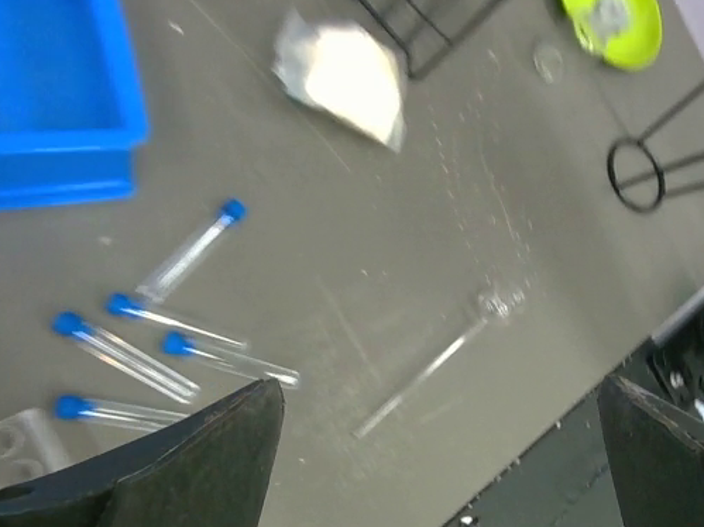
Taking image rows numbered from the bottom, is the row of the blue cap @ 71,407 minus the row of the white packet @ 332,66 positive or negative? Answer in JSON. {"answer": "negative"}
A gripper sweeps horizontally across the image from the right edge to the left edge. Which does it pass first, the blue cap @ 71,407 or the white packet @ 332,66? Answer in JSON. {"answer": "the white packet"}
Would sliding the white packet @ 332,66 rightward in the image start closing the horizontal gap to the blue cap @ 71,407? Answer in JSON. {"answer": "no"}
